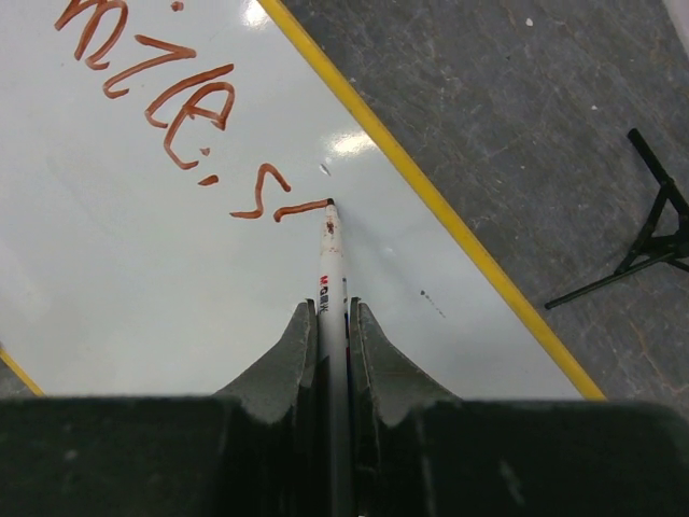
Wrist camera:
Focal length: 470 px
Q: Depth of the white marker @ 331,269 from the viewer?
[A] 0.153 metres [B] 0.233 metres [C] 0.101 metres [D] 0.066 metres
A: A
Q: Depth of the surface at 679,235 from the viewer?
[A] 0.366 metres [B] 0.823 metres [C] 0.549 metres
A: A
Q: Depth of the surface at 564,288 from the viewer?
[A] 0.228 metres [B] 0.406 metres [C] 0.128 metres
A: B
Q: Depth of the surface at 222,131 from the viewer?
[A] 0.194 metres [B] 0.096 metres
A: A
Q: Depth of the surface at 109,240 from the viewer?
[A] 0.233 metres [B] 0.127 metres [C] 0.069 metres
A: A
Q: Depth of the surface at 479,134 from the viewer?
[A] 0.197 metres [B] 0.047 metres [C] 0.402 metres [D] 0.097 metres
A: C
